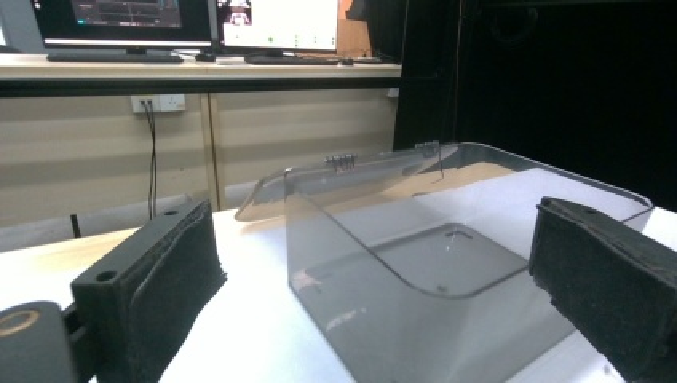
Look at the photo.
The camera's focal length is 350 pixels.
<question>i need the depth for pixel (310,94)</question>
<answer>155.6 centimetres</answer>
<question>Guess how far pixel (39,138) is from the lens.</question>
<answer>108.6 centimetres</answer>
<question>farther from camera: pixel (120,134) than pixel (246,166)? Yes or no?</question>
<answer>No</answer>
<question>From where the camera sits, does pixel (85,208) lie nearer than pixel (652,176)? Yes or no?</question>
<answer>No</answer>
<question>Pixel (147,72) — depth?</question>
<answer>111.9 centimetres</answer>
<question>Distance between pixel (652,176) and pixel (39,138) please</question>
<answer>183.7 centimetres</answer>
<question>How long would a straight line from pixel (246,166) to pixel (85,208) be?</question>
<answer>61.0 centimetres</answer>
